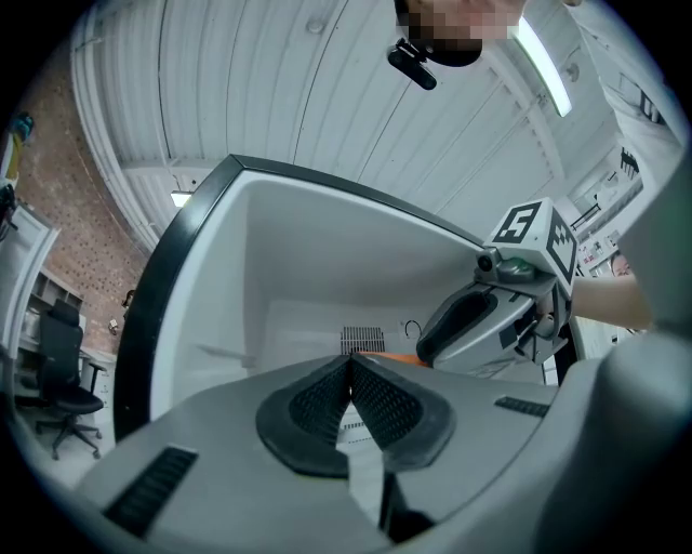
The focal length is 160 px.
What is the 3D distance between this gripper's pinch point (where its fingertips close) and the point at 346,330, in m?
0.180

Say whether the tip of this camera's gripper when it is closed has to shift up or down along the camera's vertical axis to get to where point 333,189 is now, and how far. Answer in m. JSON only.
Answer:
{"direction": "up", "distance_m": 0.121}

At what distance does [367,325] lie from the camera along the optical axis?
0.302 metres

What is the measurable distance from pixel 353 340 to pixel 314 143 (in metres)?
1.783

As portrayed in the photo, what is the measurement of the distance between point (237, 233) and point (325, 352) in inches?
9.01

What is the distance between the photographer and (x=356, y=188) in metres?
0.130

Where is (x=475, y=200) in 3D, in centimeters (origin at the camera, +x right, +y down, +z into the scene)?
(185.2, -109.7, 190.3)

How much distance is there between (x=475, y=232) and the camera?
2.486 m

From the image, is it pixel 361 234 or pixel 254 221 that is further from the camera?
pixel 361 234

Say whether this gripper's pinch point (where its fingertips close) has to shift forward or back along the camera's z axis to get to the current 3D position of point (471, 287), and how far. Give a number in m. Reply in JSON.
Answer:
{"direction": "forward", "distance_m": 0.046}

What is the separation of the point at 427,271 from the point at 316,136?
1.739m

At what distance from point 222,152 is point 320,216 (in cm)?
209.3

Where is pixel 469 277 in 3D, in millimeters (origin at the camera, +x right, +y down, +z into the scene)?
(197, 3, 229)

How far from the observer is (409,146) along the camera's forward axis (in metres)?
1.362

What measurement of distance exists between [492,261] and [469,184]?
2.447 meters

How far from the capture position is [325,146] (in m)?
1.362

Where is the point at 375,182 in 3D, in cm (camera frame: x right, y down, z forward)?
(32.4, -109.6, 174.6)

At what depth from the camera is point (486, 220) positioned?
2214 mm

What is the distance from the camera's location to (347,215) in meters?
0.131

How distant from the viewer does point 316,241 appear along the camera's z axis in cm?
15.2

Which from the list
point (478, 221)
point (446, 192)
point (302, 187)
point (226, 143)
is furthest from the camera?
point (478, 221)

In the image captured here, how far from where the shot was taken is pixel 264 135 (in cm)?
117.6

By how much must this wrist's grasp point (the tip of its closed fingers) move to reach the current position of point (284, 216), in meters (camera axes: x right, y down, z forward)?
(-0.059, -0.101, 0.013)

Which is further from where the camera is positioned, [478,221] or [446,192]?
[478,221]

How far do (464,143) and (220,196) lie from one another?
2241 mm

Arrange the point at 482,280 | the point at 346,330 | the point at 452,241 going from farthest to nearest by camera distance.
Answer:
the point at 346,330, the point at 452,241, the point at 482,280

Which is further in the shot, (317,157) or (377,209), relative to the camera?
(317,157)
